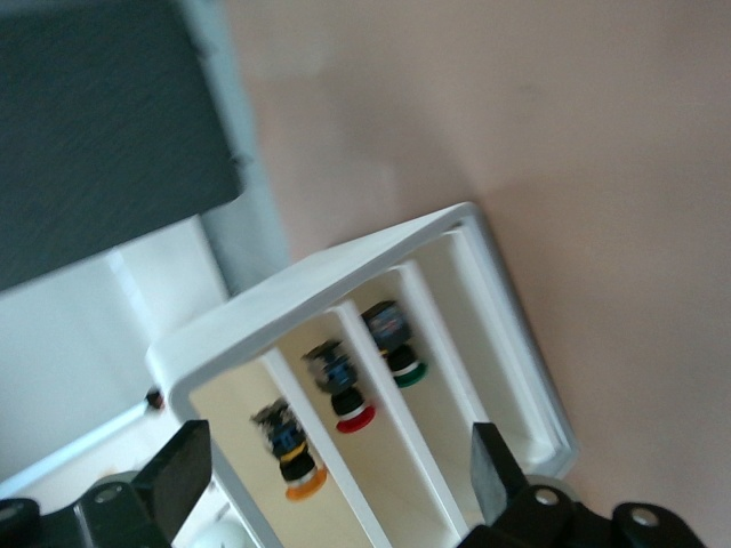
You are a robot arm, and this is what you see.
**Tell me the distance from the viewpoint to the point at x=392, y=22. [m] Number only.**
0.385

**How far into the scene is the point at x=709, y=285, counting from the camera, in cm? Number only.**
27.9

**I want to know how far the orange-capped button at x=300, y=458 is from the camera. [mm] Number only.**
362

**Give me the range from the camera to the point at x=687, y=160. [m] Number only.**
0.258

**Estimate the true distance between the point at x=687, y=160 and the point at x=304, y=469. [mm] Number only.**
346

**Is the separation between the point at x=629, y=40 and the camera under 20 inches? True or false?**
True

